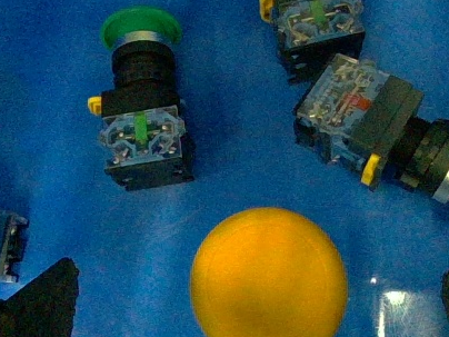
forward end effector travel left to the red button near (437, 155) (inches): 2.3
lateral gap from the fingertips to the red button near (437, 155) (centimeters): right by 6.8
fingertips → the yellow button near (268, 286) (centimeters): 0.5
